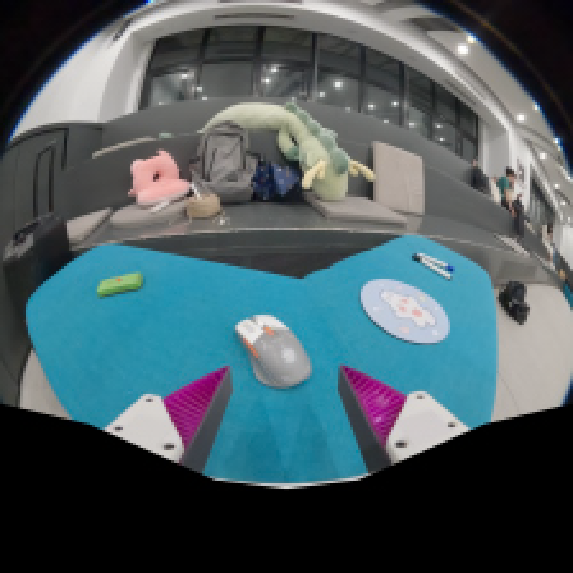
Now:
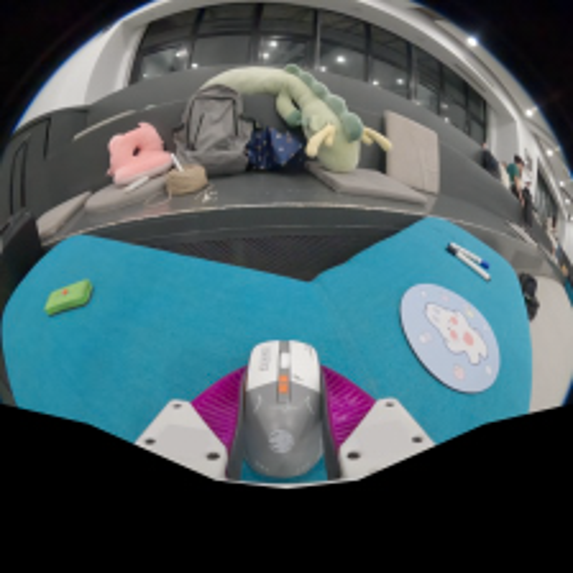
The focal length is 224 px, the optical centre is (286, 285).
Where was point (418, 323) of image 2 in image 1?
[373, 300]
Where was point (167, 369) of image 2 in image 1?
[210, 320]
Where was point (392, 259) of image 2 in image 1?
[362, 265]
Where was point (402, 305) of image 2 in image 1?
[363, 290]
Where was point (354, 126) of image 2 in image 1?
[341, 161]
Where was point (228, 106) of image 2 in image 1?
[237, 142]
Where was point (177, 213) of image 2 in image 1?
[200, 233]
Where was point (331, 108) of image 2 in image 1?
[323, 145]
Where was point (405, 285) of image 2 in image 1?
[367, 279]
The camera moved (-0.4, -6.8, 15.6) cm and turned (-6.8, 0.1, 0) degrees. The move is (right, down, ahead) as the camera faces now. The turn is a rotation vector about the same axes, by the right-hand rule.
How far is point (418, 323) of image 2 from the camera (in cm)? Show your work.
Match in image 1: (373, 300)
Lens distortion: too large to triangulate
Estimated depth: about 24.7 cm
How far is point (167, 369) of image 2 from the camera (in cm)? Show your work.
Match in image 1: (210, 320)
Lens distortion: too large to triangulate
Estimated depth: about 18.6 cm
